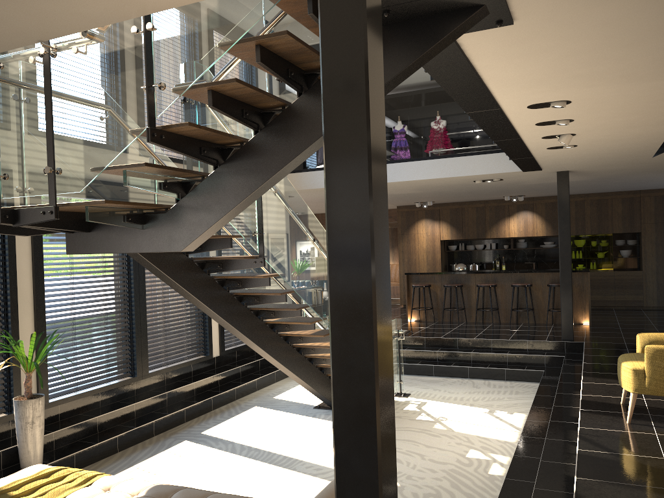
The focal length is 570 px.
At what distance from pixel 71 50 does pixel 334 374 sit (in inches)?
93.5

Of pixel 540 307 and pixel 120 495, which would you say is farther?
pixel 540 307

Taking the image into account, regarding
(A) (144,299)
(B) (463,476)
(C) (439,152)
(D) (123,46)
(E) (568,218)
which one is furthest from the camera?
(C) (439,152)

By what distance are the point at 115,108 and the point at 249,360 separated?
6.75 m

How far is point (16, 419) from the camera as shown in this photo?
5268 mm

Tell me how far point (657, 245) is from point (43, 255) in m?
12.4

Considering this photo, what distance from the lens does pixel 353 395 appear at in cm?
199

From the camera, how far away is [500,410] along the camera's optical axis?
7.31m

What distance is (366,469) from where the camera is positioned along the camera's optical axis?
1977 millimetres

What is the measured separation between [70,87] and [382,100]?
1.96 meters

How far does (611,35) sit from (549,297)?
824 centimetres

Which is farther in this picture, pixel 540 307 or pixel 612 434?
pixel 540 307

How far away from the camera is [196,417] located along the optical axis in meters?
7.42

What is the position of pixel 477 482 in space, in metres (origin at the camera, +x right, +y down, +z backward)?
(1.29, 2.00, -5.10)

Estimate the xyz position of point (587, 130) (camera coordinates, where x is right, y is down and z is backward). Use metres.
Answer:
(2.61, -1.30, -5.88)

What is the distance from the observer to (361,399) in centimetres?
198

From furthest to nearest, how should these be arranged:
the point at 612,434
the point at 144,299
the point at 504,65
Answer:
the point at 144,299
the point at 612,434
the point at 504,65

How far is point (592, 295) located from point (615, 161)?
19.7ft

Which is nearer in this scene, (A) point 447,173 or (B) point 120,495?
(B) point 120,495

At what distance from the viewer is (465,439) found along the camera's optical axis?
622cm

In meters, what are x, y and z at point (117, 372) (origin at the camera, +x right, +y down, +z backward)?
(-2.62, 1.41, -7.00)

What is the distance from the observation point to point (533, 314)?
36.5 feet

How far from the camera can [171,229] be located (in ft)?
11.5
